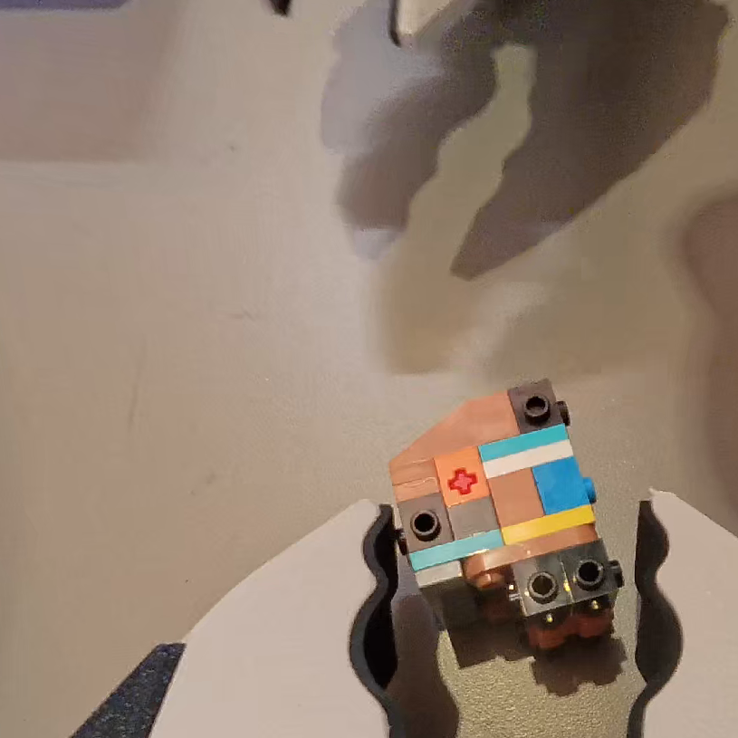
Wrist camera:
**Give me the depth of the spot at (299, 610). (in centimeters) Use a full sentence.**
The range from the camera to the spot at (299, 610) is 10 centimeters.

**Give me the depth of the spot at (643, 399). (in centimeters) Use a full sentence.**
The range from the camera to the spot at (643, 399) is 16 centimeters.

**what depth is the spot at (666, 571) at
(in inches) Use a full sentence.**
In camera coordinates, the spot at (666, 571) has a depth of 4 inches.

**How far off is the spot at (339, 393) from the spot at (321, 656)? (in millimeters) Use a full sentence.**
The actual distance between the spot at (321, 656) and the spot at (339, 393) is close to 98 millimeters.

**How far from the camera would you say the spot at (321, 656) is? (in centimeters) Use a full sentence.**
From where the picture was taken, the spot at (321, 656) is about 9 centimeters away.

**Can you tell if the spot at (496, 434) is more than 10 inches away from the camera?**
No.

